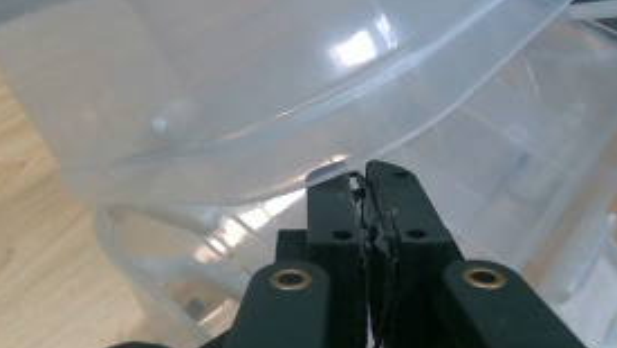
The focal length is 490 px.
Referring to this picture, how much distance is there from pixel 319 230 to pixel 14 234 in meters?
0.309

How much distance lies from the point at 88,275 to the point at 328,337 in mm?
285

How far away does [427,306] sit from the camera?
0.082m

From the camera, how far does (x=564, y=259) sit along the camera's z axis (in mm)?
232

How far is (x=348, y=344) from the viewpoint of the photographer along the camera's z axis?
81 mm

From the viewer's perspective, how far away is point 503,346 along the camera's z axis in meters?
0.059

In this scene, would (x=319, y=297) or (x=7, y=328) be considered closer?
(x=319, y=297)

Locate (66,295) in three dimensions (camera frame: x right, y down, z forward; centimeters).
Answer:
(-15.0, 7.5, 29.7)

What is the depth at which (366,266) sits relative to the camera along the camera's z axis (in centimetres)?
9.1

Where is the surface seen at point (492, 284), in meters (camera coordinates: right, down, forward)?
(0.028, 0.017, 0.073)

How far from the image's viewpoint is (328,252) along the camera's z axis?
3.29 inches

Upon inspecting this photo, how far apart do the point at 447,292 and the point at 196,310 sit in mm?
247

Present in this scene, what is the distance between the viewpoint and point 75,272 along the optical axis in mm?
309

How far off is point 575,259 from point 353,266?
0.191 metres

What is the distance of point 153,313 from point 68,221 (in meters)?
0.099

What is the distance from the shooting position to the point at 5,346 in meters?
0.274

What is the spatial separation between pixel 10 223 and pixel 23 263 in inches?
1.43

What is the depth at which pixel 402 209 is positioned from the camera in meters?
0.092

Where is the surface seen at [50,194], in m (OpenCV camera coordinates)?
(-0.184, 0.015, 0.348)
